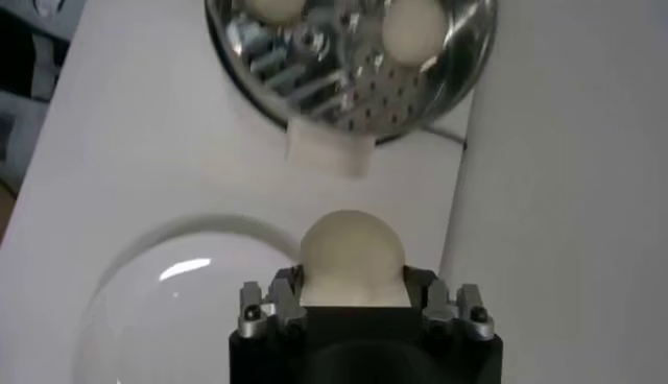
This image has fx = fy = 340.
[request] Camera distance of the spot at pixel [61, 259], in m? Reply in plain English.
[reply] Along the camera's viewing axis, the spot at pixel [61, 259] is 0.421m out.
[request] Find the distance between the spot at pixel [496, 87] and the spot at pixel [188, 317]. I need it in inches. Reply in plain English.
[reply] The actual distance between the spot at pixel [496, 87] and the spot at pixel [188, 317] is close to 23.0in.
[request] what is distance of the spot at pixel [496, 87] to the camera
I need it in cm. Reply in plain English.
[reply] The spot at pixel [496, 87] lies at roughly 56.1cm from the camera.
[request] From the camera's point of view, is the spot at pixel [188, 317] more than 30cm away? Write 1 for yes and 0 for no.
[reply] 1
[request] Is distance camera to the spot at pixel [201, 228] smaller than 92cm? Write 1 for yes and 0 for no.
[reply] 1
